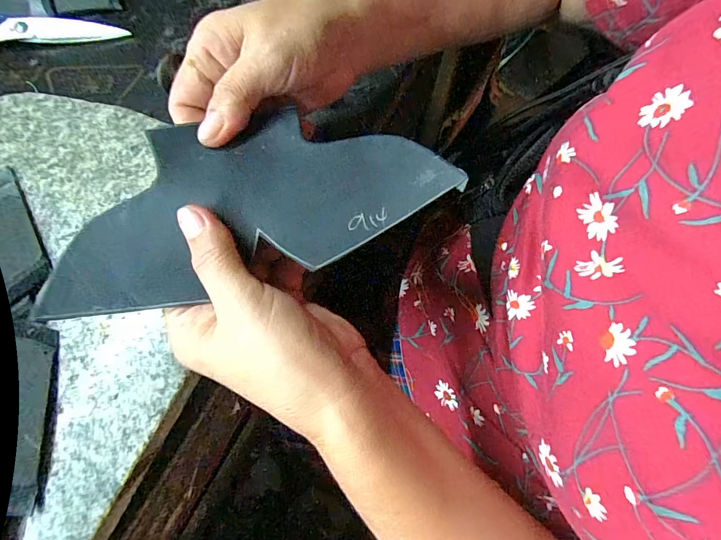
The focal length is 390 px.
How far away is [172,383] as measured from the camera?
0.214 meters

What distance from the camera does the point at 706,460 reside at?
0.434 ft

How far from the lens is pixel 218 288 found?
0.169m

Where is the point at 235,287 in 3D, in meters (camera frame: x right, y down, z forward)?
(-0.054, 0.008, 0.167)

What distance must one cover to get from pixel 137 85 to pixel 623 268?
0.363m

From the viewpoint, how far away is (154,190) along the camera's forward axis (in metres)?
0.191

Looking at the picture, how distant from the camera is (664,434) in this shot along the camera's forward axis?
0.474ft

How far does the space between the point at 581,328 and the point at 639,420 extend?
0.045 metres

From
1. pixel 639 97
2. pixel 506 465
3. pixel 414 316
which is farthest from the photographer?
pixel 414 316

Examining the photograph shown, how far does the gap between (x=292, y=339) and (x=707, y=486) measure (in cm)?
15.4

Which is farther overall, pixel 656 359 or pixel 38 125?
pixel 38 125

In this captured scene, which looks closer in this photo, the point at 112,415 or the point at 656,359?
the point at 656,359

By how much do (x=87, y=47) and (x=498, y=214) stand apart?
36.6 cm

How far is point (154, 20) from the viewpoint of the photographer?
33.7cm

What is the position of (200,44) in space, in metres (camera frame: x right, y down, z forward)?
(-0.081, -0.114, 0.197)

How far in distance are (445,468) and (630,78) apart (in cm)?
20.9

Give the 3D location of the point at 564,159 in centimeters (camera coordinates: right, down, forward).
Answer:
(10.9, -5.9, 20.8)

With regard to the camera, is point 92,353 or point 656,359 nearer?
point 656,359

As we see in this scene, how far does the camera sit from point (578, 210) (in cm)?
20.2

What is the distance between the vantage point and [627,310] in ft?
0.568

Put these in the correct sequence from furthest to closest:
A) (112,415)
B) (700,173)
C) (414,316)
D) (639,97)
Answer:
1. (414,316)
2. (112,415)
3. (639,97)
4. (700,173)

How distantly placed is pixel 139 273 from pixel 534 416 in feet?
0.707

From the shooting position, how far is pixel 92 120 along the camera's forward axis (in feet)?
0.913
